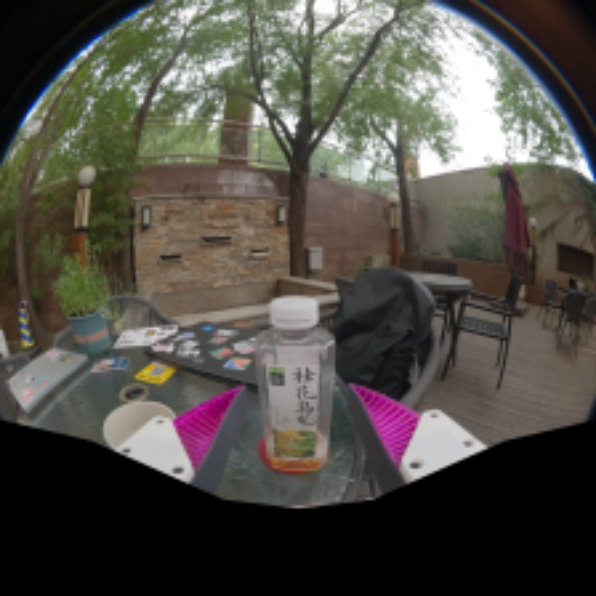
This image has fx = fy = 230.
Q1. Of the two, point column 118, row 323 and the brick wall located at column 240, row 240, which one is farther back?
A1. The brick wall located at column 240, row 240

